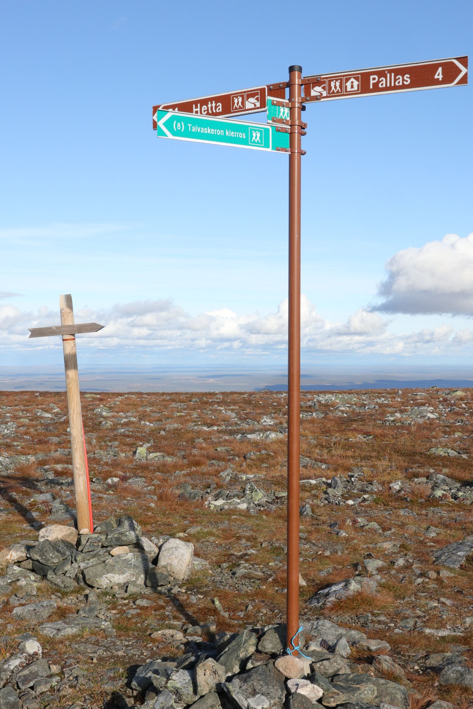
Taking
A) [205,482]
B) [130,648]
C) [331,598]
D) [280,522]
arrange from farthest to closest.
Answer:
[205,482]
[280,522]
[331,598]
[130,648]

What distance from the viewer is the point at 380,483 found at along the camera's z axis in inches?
698

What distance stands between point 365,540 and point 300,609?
3.87 metres

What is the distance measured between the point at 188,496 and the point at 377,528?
5.43m

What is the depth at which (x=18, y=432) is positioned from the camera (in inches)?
1083

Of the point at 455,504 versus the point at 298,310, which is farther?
the point at 455,504

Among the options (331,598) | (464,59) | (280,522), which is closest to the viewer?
(464,59)

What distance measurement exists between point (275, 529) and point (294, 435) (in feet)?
25.4

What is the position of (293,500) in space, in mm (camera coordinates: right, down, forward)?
(660, 1690, 6519)

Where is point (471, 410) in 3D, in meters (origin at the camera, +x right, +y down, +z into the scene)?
(14.54, 3.53, 35.04)

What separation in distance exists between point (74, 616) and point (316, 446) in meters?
16.5

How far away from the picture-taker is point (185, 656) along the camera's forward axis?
22.4 ft

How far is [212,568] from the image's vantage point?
10.8 m

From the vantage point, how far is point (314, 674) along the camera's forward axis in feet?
20.4

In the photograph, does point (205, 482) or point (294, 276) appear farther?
point (205, 482)

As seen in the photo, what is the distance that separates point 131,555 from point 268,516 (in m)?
5.34

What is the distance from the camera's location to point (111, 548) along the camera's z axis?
34.5ft

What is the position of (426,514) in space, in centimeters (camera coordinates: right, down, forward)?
(496, 418, 1472)

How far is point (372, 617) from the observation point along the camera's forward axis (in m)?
8.78

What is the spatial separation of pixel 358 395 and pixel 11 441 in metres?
29.0

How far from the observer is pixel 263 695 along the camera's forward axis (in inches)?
228

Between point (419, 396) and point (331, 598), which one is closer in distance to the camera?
point (331, 598)

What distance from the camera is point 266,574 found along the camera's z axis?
34.6 ft
